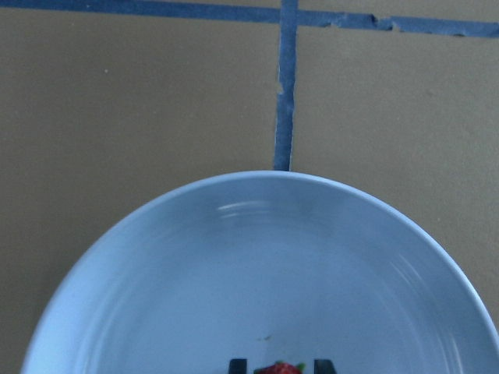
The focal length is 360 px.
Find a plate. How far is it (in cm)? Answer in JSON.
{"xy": [265, 256], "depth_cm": 17.5}
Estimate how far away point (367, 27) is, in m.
0.202
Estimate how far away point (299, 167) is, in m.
0.187
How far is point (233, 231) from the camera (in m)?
0.174
